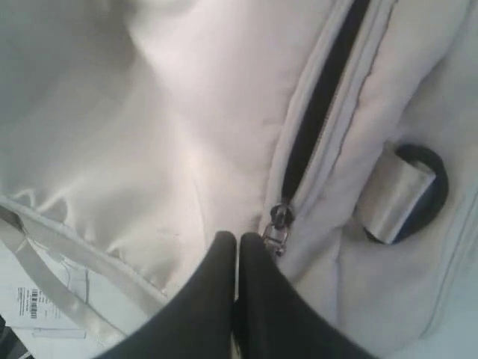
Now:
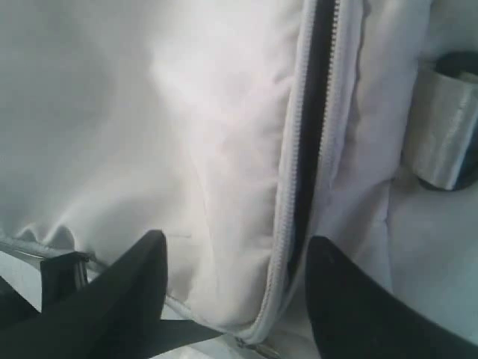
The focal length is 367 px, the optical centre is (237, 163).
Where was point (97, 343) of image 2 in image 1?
on the gripper
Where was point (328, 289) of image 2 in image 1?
on the gripper
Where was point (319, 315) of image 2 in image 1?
on the gripper
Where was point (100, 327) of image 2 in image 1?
on the gripper
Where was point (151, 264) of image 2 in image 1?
on the gripper
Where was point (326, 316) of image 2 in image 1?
on the gripper
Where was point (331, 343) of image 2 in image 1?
on the gripper
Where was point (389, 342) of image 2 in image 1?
on the gripper
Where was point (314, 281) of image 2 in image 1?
on the gripper
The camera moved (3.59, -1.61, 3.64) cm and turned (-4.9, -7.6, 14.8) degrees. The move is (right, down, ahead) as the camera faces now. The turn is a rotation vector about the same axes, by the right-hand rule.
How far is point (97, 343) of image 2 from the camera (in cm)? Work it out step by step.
Same point in image 1: it moves with the camera, so can't triangulate
Depth by eye ≈ 6.2 cm
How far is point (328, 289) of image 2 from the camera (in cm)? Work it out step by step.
Same point in image 1: it moves with the camera, so can't triangulate
Depth by eye ≈ 9.6 cm
